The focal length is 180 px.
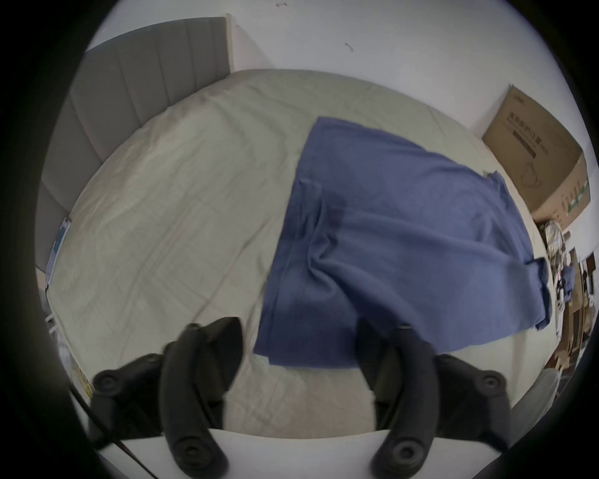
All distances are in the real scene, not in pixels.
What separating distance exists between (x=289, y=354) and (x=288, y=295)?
0.04 metres

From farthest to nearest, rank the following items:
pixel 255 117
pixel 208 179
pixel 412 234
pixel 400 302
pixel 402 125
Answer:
1. pixel 402 125
2. pixel 255 117
3. pixel 208 179
4. pixel 412 234
5. pixel 400 302

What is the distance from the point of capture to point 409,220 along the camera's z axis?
17.8 centimetres

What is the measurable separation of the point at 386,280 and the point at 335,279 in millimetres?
48

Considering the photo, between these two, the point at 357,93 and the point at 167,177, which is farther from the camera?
the point at 357,93

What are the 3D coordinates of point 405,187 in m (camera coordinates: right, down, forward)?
(0.142, -0.071, 0.204)

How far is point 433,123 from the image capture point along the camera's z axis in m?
0.39

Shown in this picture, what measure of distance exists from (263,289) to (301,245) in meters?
0.05

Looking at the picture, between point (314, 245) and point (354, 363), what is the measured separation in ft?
0.34

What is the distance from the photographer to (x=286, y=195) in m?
0.18

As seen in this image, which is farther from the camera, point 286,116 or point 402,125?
point 402,125

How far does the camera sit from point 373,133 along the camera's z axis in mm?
269

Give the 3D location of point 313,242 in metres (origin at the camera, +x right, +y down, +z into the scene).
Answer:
(0.012, 0.002, 0.154)

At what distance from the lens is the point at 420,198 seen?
0.20m

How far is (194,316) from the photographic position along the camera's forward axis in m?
0.12

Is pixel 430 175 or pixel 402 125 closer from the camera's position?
pixel 430 175

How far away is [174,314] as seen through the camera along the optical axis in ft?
0.38

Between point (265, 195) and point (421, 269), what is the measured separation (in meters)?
0.18

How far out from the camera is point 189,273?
13.6 cm

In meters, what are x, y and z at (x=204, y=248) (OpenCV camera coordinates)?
(-0.088, 0.007, 0.149)

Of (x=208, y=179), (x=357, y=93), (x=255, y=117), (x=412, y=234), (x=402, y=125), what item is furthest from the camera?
(x=357, y=93)

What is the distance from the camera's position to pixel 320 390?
3.93 inches

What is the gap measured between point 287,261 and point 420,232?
148mm
